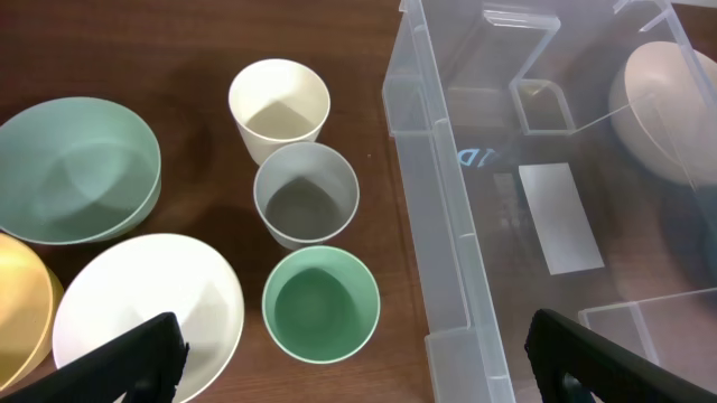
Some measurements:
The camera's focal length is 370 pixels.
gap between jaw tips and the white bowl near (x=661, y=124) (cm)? About 41.3 cm
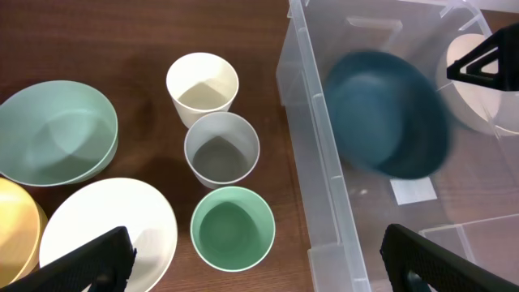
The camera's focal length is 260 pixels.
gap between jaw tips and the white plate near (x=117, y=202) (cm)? About 24.9 cm
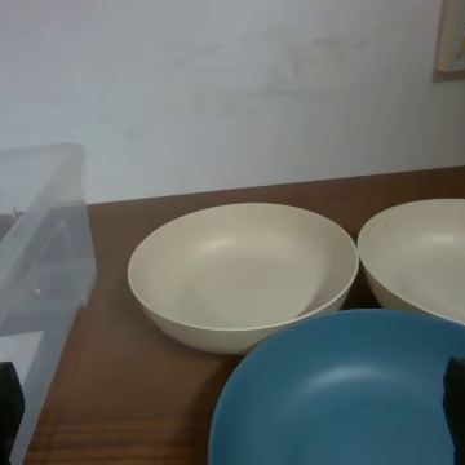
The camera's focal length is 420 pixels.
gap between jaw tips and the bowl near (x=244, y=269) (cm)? About 34.3 cm
